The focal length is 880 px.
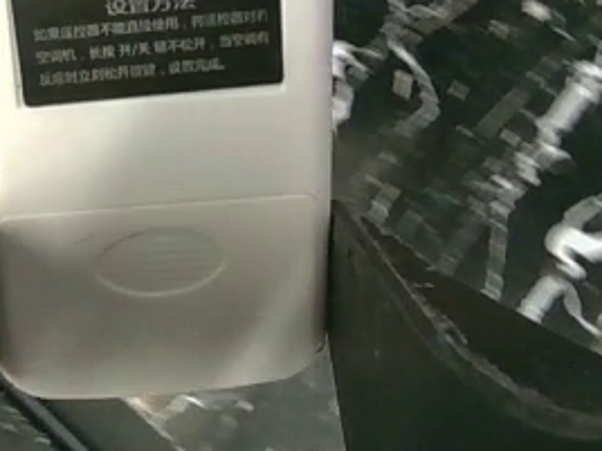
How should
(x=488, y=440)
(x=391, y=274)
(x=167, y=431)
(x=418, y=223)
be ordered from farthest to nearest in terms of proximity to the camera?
(x=167, y=431) → (x=418, y=223) → (x=391, y=274) → (x=488, y=440)

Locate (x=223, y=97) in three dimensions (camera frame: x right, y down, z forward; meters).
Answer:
(-0.011, -0.018, 0.121)

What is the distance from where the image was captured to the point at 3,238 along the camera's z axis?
12.5cm

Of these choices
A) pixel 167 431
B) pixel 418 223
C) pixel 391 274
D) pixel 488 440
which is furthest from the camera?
pixel 167 431

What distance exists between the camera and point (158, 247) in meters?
0.130

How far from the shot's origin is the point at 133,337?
135mm

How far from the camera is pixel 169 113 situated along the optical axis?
121 millimetres

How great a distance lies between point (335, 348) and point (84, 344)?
0.125ft

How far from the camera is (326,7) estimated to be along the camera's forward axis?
0.395 ft

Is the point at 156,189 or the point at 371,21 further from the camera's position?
the point at 371,21

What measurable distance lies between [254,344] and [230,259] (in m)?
0.015

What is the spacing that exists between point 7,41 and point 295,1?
0.129ft

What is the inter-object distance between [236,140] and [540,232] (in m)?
0.284

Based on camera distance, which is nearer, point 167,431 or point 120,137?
point 120,137

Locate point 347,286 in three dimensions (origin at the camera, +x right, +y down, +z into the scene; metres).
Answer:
(0.006, 0.008, 0.128)

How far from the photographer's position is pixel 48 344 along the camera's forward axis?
5.27 inches

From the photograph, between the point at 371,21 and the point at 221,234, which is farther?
the point at 371,21

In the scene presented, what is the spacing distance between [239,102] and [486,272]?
0.286 metres

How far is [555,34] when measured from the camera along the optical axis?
388 millimetres

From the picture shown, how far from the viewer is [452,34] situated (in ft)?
1.314

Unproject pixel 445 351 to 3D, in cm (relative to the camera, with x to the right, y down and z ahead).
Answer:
(1.4, 1.2, 9.0)

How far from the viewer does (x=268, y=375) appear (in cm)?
14.3

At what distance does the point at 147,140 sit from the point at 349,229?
3.2 cm
